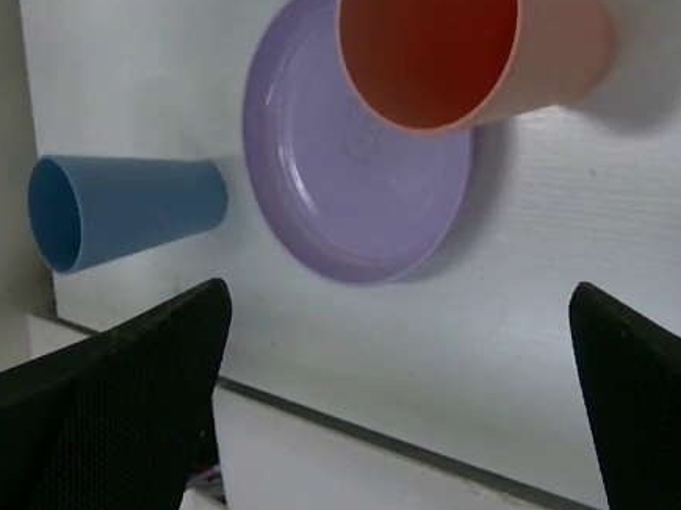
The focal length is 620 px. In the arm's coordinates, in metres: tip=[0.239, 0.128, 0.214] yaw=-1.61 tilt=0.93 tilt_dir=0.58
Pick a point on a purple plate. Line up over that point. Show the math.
Purple plate: pixel (357, 194)
Where the gripper would land: (666, 201)
Error right in the image ≈ -0.206 m
Error up in the image ≈ -0.013 m
Image right, in the arm's axes = (cos(yaw), sin(yaw)) = (cos(-1.61), sin(-1.61)) = (-0.039, -0.999)
Image up, in the arm's axes = (-sin(yaw), cos(yaw)) = (0.999, -0.039)
Move = error right × image right + error up × image up = -0.206 × (-0.039, -0.999) + (-0.013) × (0.999, -0.039) = (-0.005, 0.206) m
Target = tip + move = (0.239, 0.128) + (-0.005, 0.206) = (0.234, 0.334) m
Distance to move = √((-0.005)² + 0.206²) = 0.206 m
Lined up before the move (within 0.02 m)? 0.206 ≥ 0.02, so no
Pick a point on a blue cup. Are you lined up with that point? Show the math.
Blue cup: pixel (100, 210)
Where the gripper would land: (666, 201)
Error right in the image ≈ -0.337 m
Error up in the image ≈ -0.023 m
Image right, in the arm's axes = (cos(yaw), sin(yaw)) = (cos(-1.61), sin(-1.61)) = (-0.039, -0.999)
Image up, in the arm's axes = (-sin(yaw), cos(yaw)) = (0.999, -0.039)
Move = error right × image right + error up × image up = -0.337 × (-0.039, -0.999) + (-0.023) × (0.999, -0.039) = (-0.010, 0.338) m
Target = tip + move = (0.239, 0.128) + (-0.010, 0.338) = (0.229, 0.466) m
Distance to move = √((-0.010)² + 0.338²) = 0.338 m
Lined up (within 0.02 m)? 0.338 ≥ 0.02, so no
